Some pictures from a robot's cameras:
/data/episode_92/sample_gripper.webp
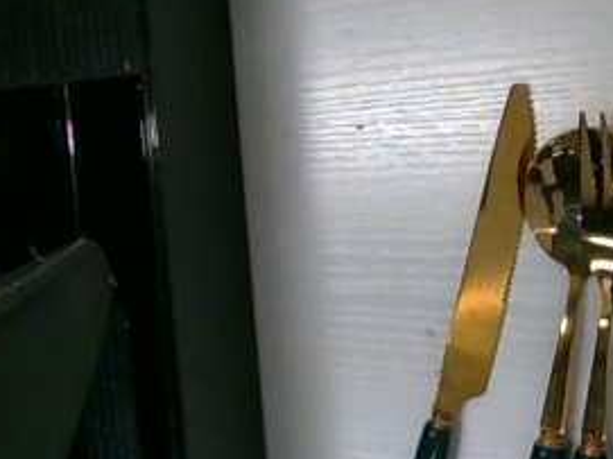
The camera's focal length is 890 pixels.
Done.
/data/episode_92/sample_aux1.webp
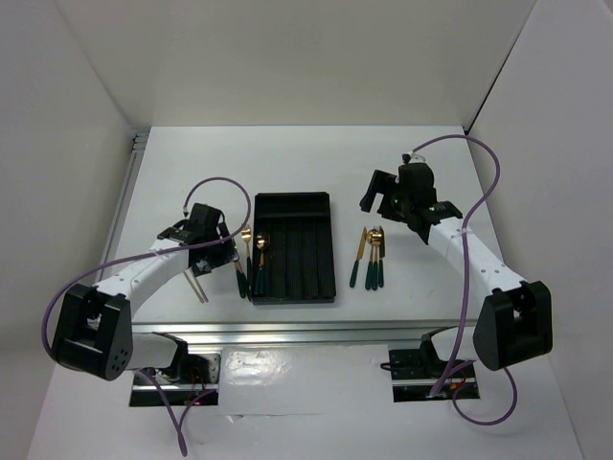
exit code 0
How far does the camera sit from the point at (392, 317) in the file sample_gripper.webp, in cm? 30.9cm
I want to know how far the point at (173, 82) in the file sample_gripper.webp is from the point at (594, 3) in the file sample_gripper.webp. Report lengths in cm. 13.5cm
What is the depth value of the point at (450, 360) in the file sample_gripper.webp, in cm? 30.0cm
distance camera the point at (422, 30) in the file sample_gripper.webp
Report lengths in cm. 29.0cm
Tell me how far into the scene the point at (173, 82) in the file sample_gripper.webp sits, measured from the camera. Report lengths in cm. 28.7cm
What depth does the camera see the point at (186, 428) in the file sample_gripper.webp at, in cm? 29.4cm
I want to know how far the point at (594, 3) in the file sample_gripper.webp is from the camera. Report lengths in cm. 26.3cm
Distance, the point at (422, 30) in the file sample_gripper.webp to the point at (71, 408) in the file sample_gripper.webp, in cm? 19.0cm
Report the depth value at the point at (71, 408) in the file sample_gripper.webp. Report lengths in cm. 14.1cm
